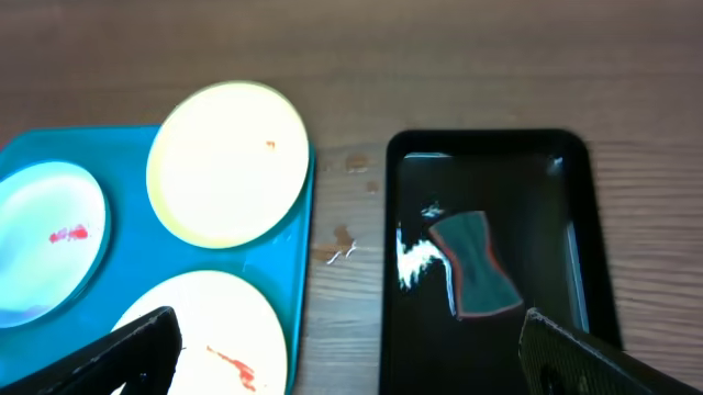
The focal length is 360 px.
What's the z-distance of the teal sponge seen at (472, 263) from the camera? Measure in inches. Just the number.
12.2
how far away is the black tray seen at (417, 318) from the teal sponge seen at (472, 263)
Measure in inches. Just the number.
2.8
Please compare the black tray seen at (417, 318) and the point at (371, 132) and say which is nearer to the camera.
black tray seen at (417, 318)
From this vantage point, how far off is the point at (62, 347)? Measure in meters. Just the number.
0.367
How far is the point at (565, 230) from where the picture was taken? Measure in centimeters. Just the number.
33.5
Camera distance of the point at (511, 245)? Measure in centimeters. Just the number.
33.8
